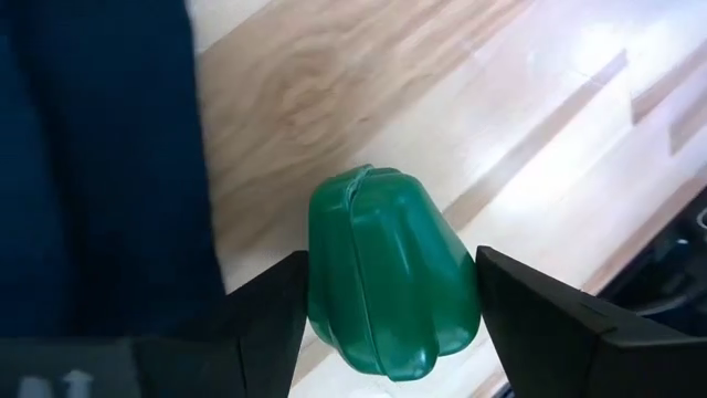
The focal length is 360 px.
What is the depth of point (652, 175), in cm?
19.8
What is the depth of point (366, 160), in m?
0.11
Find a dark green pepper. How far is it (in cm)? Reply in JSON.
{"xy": [396, 310], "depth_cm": 8.3}
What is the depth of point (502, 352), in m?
0.09
